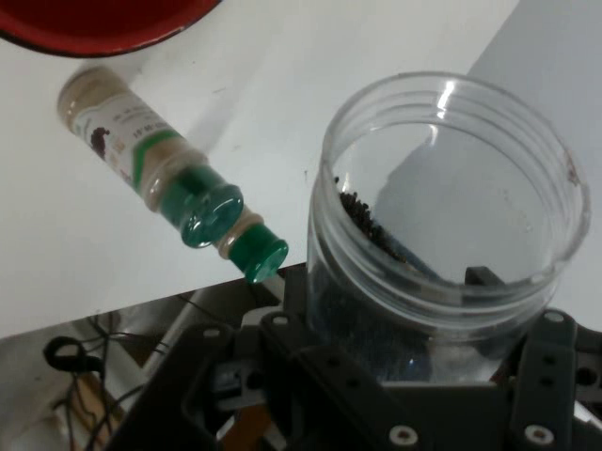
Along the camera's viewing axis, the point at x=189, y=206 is 260mm out.
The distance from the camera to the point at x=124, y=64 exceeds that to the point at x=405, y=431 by 215mm.
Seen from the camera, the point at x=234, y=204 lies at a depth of 271mm.
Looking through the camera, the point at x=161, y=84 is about 338mm away.
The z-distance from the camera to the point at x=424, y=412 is 108mm.
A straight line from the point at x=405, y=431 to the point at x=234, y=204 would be 190mm long.
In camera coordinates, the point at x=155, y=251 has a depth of 462mm.
